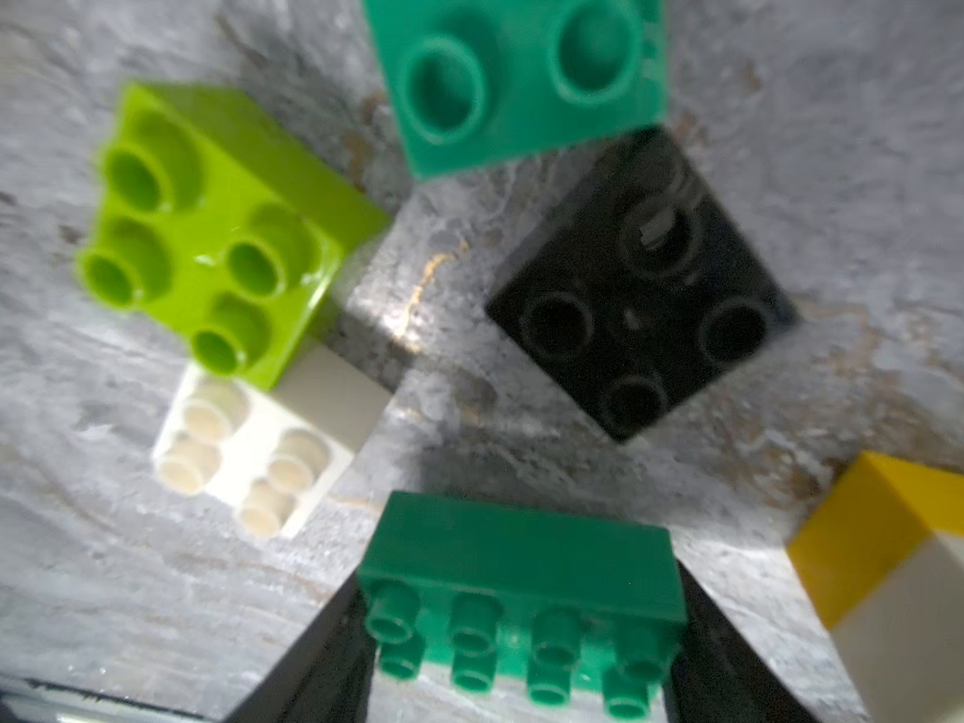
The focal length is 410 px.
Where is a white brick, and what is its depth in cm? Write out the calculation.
Location: (260, 450)
Edge pixels: (220, 500), (308, 348)
Size in the image = √((308 - 220)² + (500 - 348)²) = 176 px
Actual size ≈ 3.6 cm
Distance from the camera = focal length × actual size / size in the image = 410 × 3.6 / 176 = 8.4 cm
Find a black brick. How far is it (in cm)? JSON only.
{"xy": [643, 288], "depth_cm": 5.5}
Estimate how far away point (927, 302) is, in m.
0.07
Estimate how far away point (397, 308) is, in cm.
8.2
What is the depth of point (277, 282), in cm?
5.8
